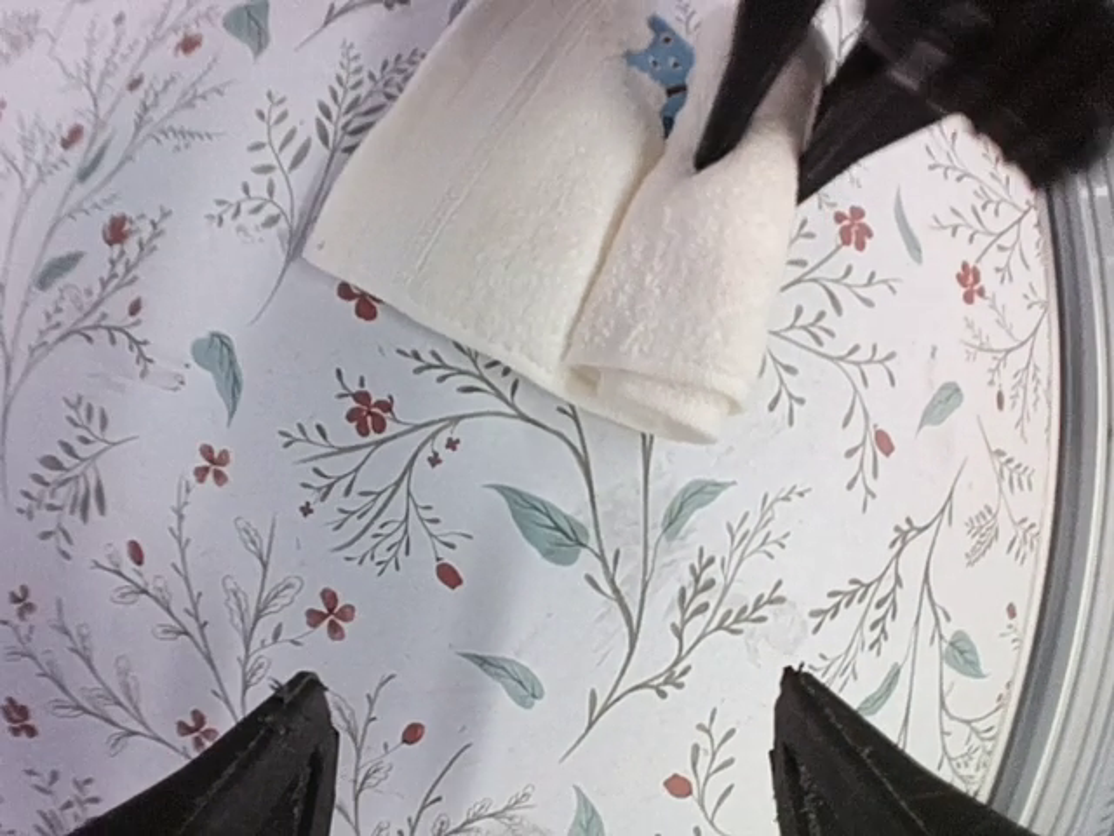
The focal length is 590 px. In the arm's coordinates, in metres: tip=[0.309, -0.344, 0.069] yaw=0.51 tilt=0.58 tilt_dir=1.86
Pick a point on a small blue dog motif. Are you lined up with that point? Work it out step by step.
Small blue dog motif: at (667, 60)
Where the gripper would land: (520, 623)
Error right in the picture ≈ 0.047 m
Error up in the picture ≈ 0.178 m
Picture right, in the arm's axes = (cos(yaw), sin(yaw)) = (cos(0.51), sin(0.51)) = (0.873, 0.488)
Picture up, in the arm's axes = (-sin(yaw), cos(yaw)) = (-0.488, 0.873)
Move = error right * picture right + error up * picture up = 0.047 * (0.873, 0.488) + 0.178 * (-0.488, 0.873) = (-0.046, 0.178) m
Goal = tip + move = (0.309, -0.344) + (-0.046, 0.178) = (0.263, -0.166) m
Length of the move = sqrt((-0.046)^2 + 0.178^2) = 0.184 m
Lined up (within 0.02 m)? 0.184 >= 0.02, so no
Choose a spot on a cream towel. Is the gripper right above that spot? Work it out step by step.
Cream towel: at (671, 330)
Where the gripper would land: (520, 623)
Error right in the picture ≈ 0.033 m
Error up in the picture ≈ 0.075 m
Picture right, in the arm's axes = (cos(yaw), sin(yaw)) = (cos(0.51), sin(0.51)) = (0.873, 0.488)
Picture up, in the arm's axes = (-sin(yaw), cos(yaw)) = (-0.488, 0.873)
Move = error right * picture right + error up * picture up = 0.033 * (0.873, 0.488) + 0.075 * (-0.488, 0.873) = (-0.008, 0.082) m
Goal = tip + move = (0.309, -0.344) + (-0.008, 0.082) = (0.301, -0.262) m
Length of the move = sqrt((-0.008)^2 + 0.082^2) = 0.082 m
Lined up (within 0.02 m)? 0.082 >= 0.02, so no
